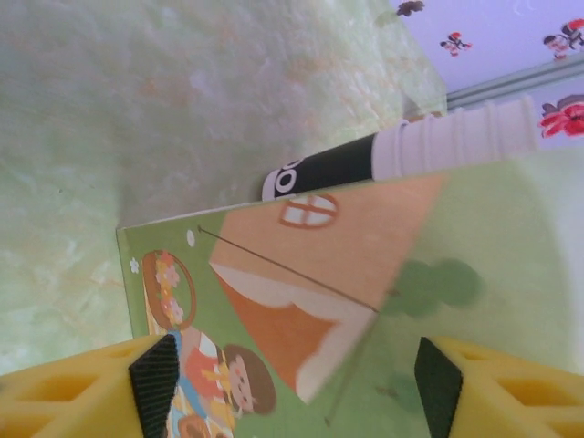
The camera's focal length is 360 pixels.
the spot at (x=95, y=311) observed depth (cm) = 18.4
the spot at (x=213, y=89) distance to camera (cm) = 26.2
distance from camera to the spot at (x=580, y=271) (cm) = 7.6
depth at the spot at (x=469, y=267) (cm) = 8.9
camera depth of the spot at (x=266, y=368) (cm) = 13.5
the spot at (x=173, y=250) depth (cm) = 16.7
